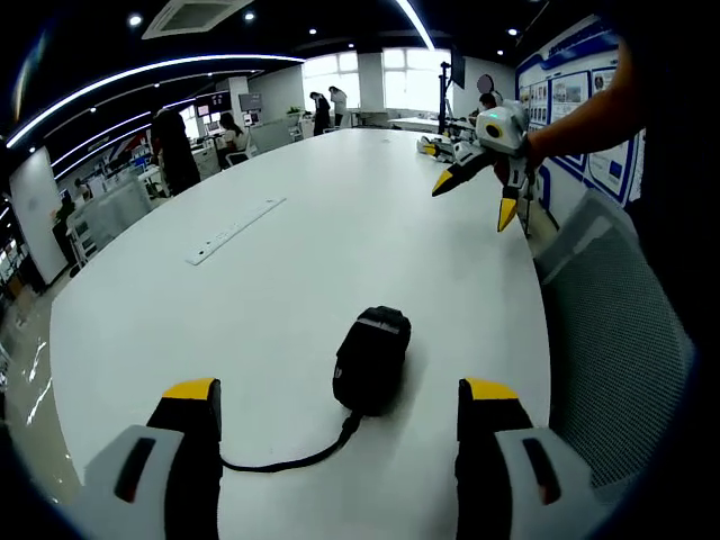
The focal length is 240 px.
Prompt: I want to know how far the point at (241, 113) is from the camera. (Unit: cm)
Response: Around 334.6cm.

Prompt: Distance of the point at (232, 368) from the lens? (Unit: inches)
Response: Around 8.9in.

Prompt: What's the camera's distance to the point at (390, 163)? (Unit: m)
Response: 0.799m from the camera.

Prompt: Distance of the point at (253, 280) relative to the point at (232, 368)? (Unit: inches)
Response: Straight line: 5.7in.

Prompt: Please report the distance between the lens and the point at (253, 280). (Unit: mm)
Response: Estimated at 335mm.

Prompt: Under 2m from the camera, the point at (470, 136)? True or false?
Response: True.

